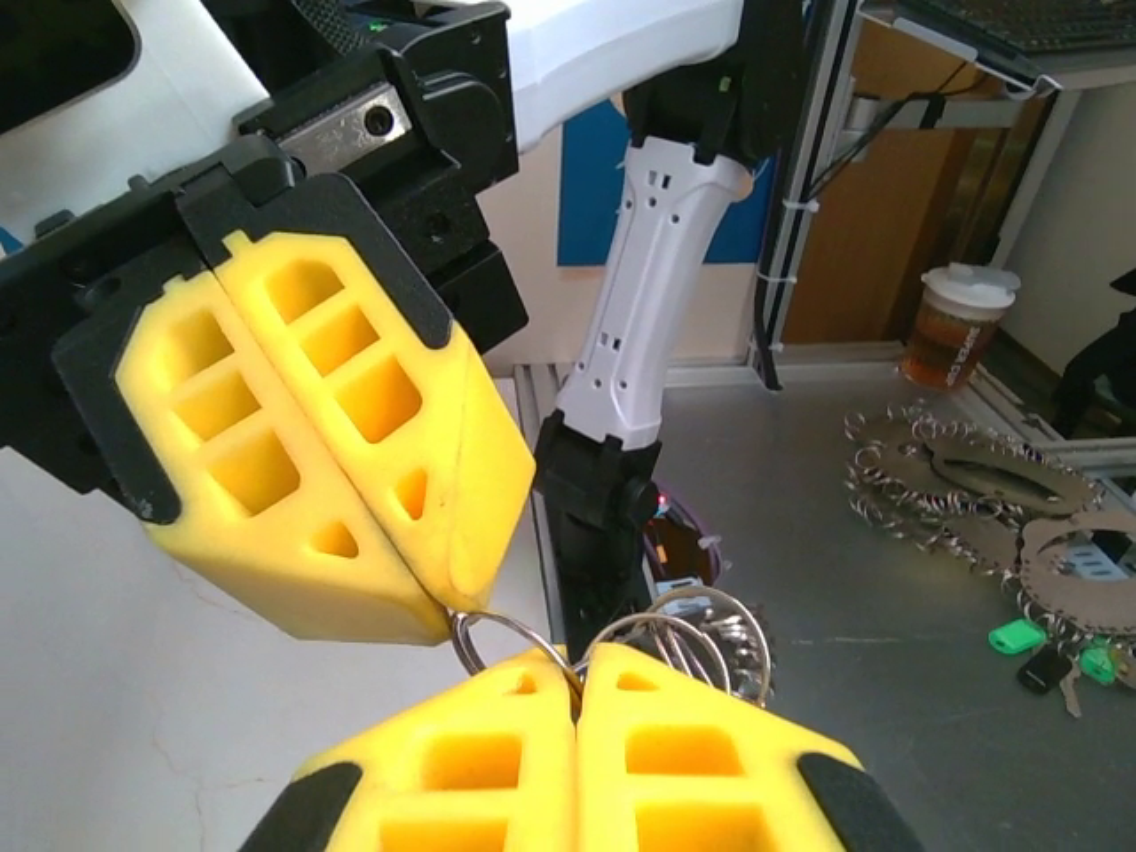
distance from camera to the cup at 964,306?
=> 756 mm
distance from camera to the key at 1074,673?
=> 514 mm
What's the overall length of the cup at 964,306?
=> 142 mm
What's the spatial distance between the cup at 964,306 and the key at 1074,673?
=> 401 mm
